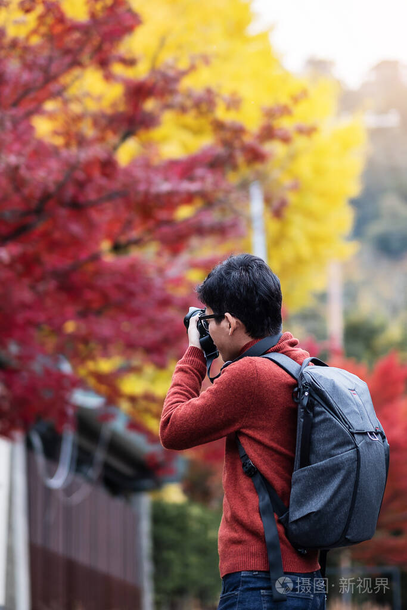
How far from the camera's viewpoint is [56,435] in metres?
21.0

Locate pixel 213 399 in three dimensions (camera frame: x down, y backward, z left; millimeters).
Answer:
(260, -3994, -28)

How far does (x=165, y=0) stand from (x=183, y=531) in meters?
11.7

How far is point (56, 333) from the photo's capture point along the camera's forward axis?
39.9ft

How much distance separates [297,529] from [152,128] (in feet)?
28.0

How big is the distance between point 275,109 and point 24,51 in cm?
479

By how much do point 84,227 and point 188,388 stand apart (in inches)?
275

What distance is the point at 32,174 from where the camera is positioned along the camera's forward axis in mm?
9414

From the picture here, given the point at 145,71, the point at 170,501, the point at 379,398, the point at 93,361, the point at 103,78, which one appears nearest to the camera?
the point at 103,78

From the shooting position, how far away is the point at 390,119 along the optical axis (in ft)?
110

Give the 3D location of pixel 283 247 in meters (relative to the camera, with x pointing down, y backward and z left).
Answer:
(-1.02, -25.69, -1.41)

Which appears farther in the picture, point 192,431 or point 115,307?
point 115,307

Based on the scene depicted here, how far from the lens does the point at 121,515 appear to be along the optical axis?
2592 cm

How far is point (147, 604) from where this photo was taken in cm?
2742

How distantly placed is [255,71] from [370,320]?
2678cm

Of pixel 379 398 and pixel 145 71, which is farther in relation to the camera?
pixel 379 398

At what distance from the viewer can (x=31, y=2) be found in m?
8.26

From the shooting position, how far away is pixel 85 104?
12.6m

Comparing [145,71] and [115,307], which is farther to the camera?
[145,71]

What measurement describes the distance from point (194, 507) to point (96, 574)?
26.4ft

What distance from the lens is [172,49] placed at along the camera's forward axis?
65.6ft

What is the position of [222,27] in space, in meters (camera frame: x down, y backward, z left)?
(-4.52, -23.58, -0.31)

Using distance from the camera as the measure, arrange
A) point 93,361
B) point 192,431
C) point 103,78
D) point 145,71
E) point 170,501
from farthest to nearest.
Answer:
point 170,501 > point 145,71 > point 93,361 > point 103,78 > point 192,431
